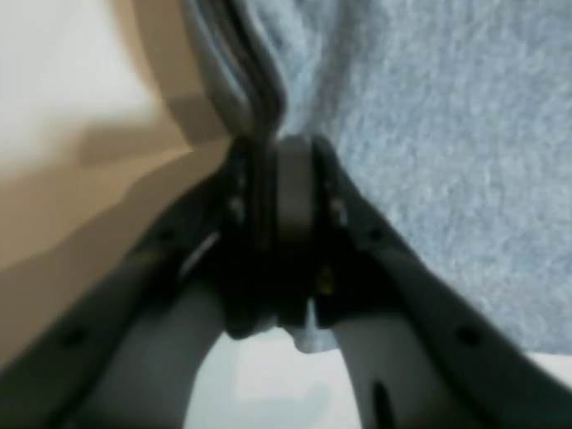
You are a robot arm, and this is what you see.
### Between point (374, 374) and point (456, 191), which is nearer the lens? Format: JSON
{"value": "point (374, 374)"}

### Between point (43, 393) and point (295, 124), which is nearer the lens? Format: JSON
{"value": "point (43, 393)"}

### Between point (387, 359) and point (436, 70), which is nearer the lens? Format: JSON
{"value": "point (387, 359)"}

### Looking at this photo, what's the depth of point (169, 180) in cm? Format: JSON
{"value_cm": 11.6}

